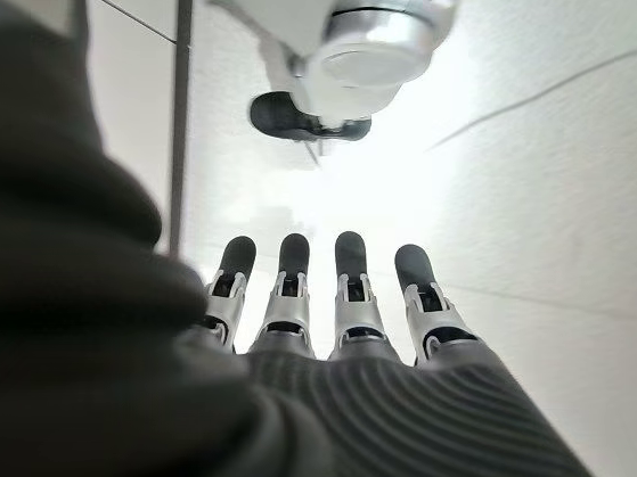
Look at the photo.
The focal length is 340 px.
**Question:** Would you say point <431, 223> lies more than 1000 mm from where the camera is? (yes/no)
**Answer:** No.

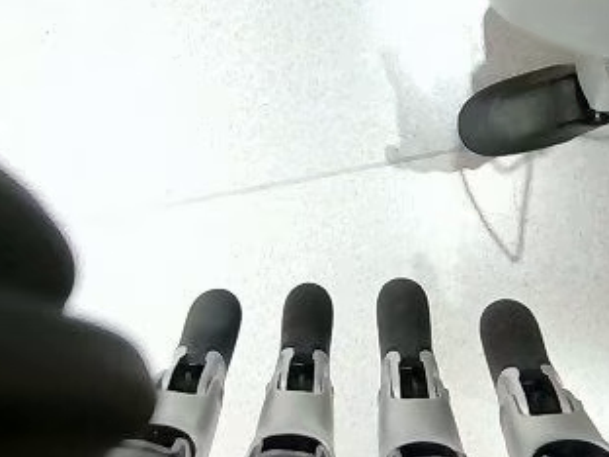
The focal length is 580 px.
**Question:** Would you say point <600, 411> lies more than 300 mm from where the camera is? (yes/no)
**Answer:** Yes.

